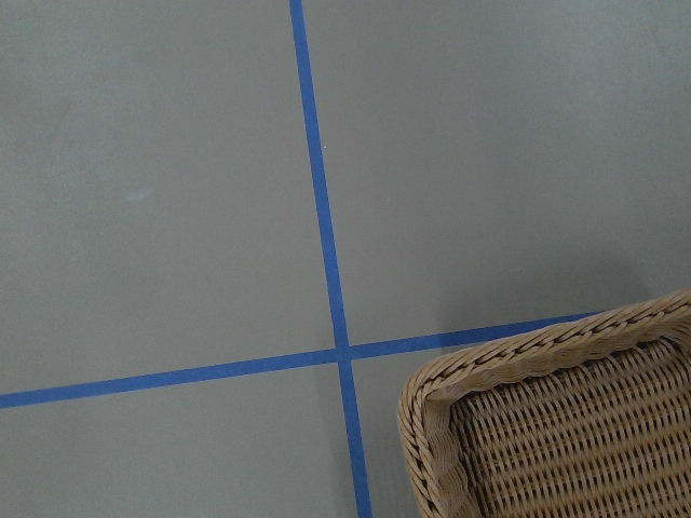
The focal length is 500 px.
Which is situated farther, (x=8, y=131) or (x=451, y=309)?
(x=8, y=131)

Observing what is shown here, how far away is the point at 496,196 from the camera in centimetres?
38.7

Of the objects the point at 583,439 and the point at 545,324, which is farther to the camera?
the point at 545,324

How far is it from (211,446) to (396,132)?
0.279 metres

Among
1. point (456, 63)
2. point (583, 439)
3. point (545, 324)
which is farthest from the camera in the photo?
point (456, 63)

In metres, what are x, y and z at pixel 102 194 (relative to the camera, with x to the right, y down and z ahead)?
(-0.194, -0.053, 0.400)

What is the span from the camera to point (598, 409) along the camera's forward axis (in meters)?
0.345

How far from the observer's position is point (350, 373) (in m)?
0.373

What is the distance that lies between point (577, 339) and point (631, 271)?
4.39 inches

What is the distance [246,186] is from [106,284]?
0.133 m

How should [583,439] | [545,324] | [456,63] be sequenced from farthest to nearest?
[456,63] > [545,324] > [583,439]

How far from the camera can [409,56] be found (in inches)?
15.94

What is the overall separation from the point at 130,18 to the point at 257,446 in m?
0.363

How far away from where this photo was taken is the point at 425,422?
31.0 centimetres

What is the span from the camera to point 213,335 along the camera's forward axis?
1.253 feet

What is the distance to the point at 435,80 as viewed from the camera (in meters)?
0.401

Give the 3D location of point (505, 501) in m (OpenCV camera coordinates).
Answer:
(0.110, 0.165, 0.344)

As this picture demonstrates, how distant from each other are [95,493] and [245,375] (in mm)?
141

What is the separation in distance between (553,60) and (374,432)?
0.322 meters

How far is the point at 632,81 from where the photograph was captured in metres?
0.395

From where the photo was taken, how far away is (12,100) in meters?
0.414

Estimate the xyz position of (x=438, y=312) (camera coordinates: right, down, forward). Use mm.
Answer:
(70, 39, 377)

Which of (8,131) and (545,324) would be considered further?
(8,131)
